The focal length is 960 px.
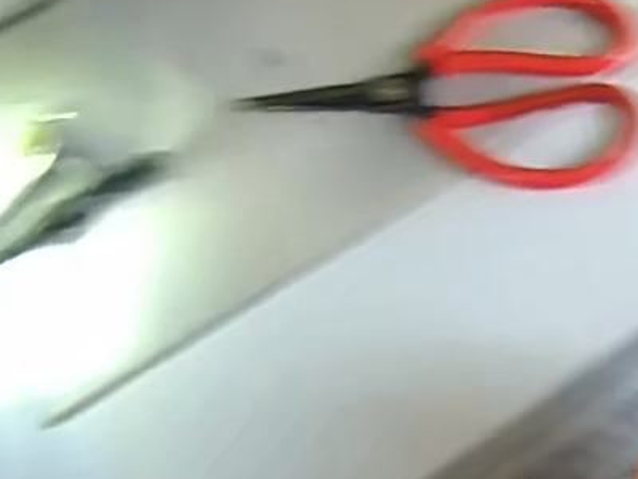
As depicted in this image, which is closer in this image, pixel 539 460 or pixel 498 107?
pixel 539 460

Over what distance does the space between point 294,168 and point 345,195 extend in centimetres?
2.4

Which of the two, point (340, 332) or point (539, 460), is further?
point (340, 332)

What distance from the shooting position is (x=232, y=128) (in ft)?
1.315

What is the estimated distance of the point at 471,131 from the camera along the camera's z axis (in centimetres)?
37.7

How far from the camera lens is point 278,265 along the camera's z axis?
38.7 cm

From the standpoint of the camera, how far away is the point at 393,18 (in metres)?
0.413

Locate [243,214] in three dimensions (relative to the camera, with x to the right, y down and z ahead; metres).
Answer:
(-0.029, -0.010, 0.394)

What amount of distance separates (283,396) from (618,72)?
0.600ft

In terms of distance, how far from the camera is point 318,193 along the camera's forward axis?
38.8cm

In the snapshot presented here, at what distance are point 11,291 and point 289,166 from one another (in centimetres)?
11.4

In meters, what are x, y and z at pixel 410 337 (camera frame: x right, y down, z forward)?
(0.036, 0.038, 0.376)

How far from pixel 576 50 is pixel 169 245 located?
0.589 feet

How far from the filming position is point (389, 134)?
1.265 ft

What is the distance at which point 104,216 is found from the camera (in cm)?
40.2

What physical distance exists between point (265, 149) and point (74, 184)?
0.072 m

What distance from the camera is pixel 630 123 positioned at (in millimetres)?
365

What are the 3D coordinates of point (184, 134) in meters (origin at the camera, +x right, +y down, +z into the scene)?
(-0.052, -0.042, 0.401)

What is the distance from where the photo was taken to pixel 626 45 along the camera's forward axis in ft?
1.238

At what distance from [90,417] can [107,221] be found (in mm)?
76
